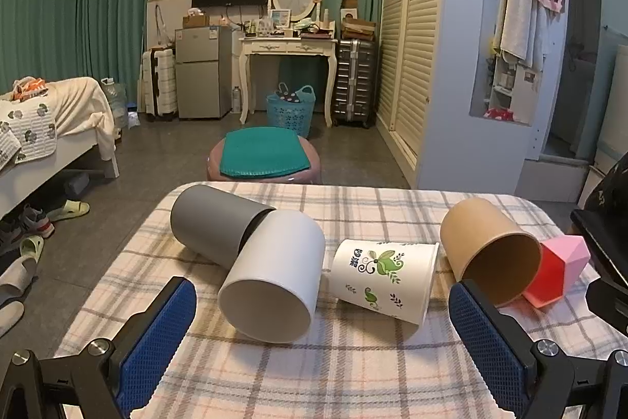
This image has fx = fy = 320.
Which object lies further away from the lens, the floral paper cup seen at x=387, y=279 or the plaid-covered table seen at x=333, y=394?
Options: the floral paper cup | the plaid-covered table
the floral paper cup
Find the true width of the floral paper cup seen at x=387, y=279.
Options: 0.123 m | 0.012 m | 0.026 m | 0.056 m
0.056 m
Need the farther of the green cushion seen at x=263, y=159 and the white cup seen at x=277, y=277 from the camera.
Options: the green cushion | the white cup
the green cushion
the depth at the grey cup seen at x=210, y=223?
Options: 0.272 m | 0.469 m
0.272 m
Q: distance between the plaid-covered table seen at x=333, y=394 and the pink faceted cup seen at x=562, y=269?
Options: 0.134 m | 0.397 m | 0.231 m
0.231 m
